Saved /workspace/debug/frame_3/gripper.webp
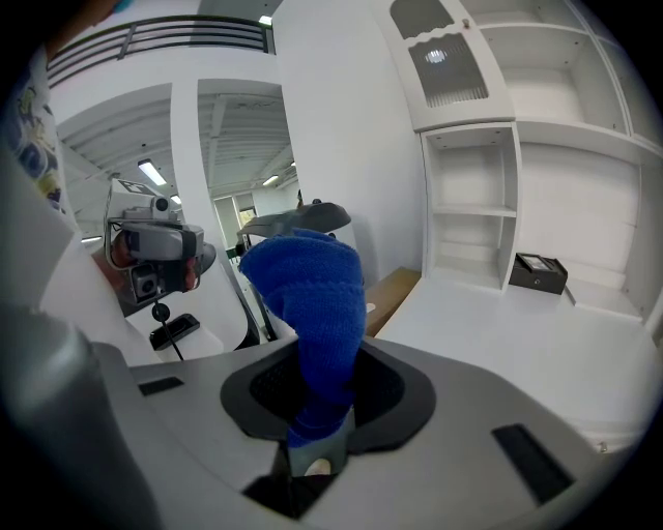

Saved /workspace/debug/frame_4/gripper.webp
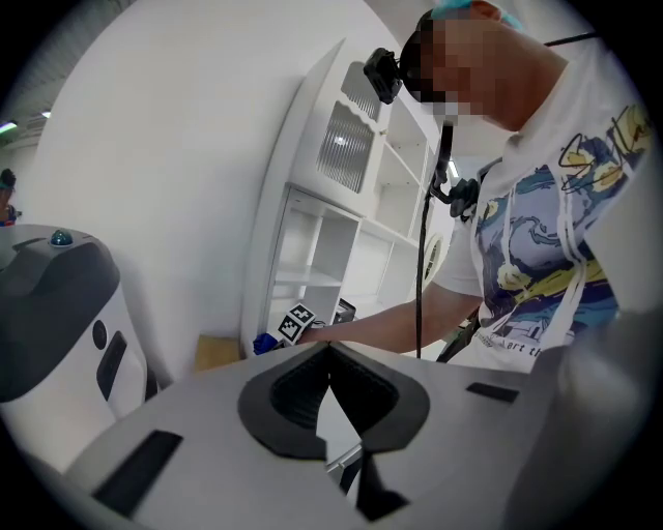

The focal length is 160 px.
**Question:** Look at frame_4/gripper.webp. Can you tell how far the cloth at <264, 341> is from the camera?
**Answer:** 41 cm

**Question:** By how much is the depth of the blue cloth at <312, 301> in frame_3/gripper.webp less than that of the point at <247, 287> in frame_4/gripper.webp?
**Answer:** 45 cm

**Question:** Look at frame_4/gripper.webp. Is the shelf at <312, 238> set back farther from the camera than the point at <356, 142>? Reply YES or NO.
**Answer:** YES

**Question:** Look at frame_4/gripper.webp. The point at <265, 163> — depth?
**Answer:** 49 cm

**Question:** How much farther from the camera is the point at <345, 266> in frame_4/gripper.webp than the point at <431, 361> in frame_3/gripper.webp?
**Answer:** 50 cm

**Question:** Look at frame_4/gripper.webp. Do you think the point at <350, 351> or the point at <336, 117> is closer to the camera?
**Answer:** The point at <350, 351>

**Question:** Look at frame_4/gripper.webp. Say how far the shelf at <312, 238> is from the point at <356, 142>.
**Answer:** 42 cm

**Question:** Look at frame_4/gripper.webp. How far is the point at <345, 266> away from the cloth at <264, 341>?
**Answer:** 36 cm

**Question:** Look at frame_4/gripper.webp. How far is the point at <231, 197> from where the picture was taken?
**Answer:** 47 cm

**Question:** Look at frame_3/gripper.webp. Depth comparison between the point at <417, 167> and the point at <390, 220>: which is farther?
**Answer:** The point at <390, 220>

